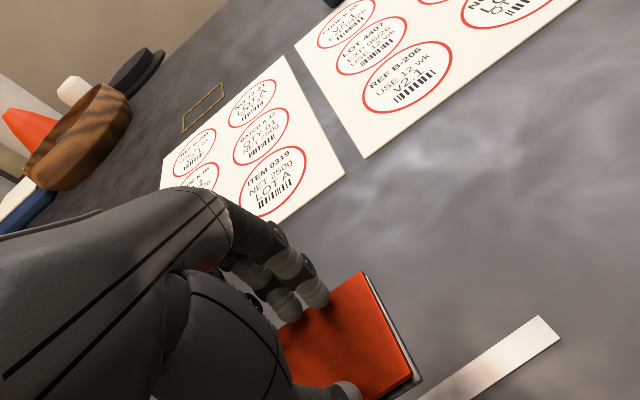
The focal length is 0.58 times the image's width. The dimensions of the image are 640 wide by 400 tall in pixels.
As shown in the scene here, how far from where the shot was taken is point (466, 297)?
0.695 ft

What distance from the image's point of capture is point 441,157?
0.917 ft

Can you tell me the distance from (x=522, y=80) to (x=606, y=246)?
14.1 centimetres

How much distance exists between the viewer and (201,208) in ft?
0.330

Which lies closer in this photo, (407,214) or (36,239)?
(36,239)

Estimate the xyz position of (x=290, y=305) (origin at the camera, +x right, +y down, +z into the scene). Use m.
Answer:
(-0.013, 0.046, 0.166)

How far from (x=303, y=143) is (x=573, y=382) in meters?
0.299

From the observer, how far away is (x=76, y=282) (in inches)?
2.23

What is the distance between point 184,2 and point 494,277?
183.9cm

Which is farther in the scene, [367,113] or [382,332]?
[367,113]

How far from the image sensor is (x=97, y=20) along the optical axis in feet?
5.315

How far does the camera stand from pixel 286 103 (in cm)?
47.3

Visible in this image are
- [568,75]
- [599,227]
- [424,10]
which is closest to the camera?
[599,227]

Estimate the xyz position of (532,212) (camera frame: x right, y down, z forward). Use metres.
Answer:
(0.121, 0.007, 0.217)

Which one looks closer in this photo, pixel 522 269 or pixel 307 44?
pixel 522 269

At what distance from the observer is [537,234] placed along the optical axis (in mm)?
208

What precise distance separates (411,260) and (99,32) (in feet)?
6.212

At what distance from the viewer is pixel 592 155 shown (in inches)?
8.45

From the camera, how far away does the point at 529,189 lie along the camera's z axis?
0.740ft

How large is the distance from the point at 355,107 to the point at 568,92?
0.183m

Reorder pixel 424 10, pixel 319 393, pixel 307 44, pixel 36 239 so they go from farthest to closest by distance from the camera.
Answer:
pixel 307 44
pixel 424 10
pixel 319 393
pixel 36 239

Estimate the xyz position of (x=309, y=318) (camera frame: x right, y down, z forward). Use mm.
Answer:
(-5, 53, 169)

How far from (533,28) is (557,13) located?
0.059ft
